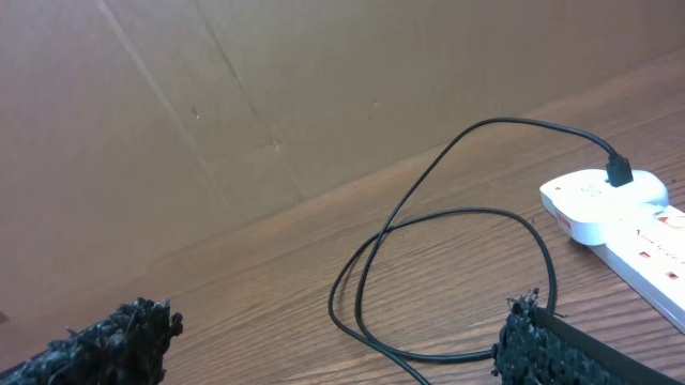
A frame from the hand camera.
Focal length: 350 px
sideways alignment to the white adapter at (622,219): 21.2 cm to the right
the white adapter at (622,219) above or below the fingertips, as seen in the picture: above
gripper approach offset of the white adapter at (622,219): 15.6 cm
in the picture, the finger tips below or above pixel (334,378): above
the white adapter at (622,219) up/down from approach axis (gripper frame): 5.6 cm down
